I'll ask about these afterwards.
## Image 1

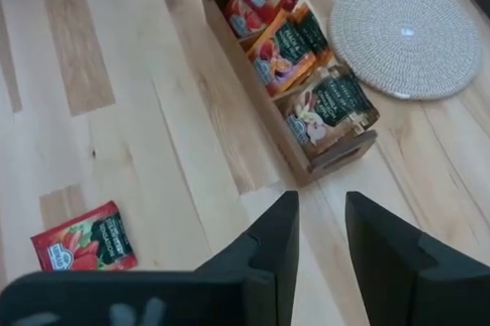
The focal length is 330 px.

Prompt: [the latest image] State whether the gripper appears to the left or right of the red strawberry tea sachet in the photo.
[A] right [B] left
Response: A

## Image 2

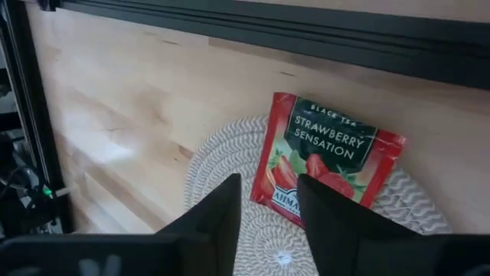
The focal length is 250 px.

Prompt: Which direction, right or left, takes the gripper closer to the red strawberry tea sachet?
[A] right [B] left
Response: A

